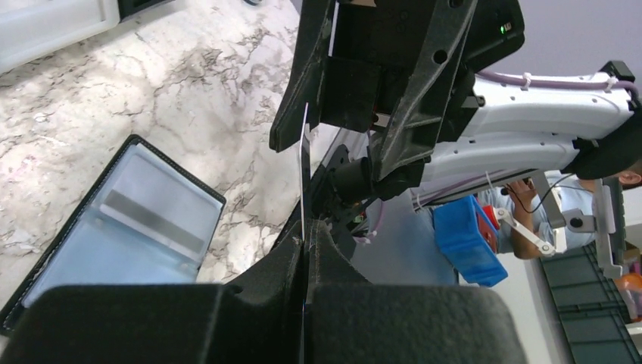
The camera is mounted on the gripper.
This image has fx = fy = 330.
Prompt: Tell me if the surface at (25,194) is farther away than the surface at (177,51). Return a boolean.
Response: False

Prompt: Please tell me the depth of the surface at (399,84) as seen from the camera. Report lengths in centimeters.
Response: 22.8 centimetres

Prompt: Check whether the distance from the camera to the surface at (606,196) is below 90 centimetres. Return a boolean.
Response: True

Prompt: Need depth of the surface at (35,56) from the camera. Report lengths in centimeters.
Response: 21.1 centimetres

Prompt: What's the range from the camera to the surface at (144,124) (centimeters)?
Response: 29.0 centimetres

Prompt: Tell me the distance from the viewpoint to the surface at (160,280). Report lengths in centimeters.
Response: 24.6 centimetres

